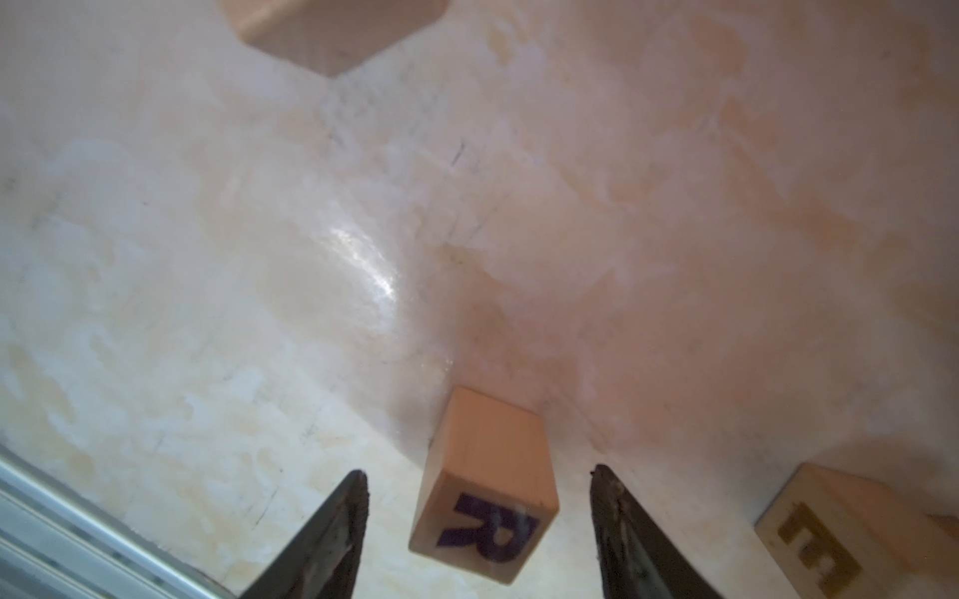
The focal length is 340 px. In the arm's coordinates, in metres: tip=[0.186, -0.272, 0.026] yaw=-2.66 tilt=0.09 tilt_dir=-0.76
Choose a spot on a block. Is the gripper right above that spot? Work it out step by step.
Block: at (487, 506)
Going straight down, the gripper lands at: (473, 482)
Gap right in the image ≈ 0.004 m
Gap up in the image ≈ 0.009 m, after correcting for the viewing angle (in raw pixels, the point is below the landing spot)
Image right, in the arm's axes = (cos(yaw), sin(yaw)) = (cos(-2.66), sin(-2.66)) = (-0.886, -0.463)
Image up, in the arm's axes = (-sin(yaw), cos(yaw)) = (0.463, -0.886)
Move = gap right · image right + gap up · image up = 0.004 · (-0.886, -0.463) + 0.009 · (0.463, -0.886) = (0.001, -0.010) m
Goal = tip + move = (0.186, -0.272) + (0.001, -0.010) = (0.187, -0.282) m
Length of the move = √(0.001² + (-0.010)²) = 0.010 m
Lined up (within 0.02 m)? 0.010 < 0.02, so yes
